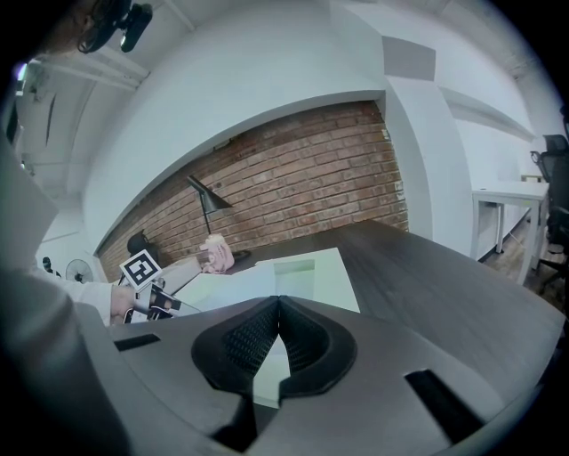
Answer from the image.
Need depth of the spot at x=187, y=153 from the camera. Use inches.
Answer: That's 24.4in.
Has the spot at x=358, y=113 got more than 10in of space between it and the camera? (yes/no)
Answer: Yes.
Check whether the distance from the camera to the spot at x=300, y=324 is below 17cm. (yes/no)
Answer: Yes.
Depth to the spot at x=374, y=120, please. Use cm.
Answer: Roughly 56.0cm from the viewpoint.
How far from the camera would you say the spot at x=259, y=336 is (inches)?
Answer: Roughly 3.0in.
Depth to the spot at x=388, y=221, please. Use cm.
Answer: 65.9cm.
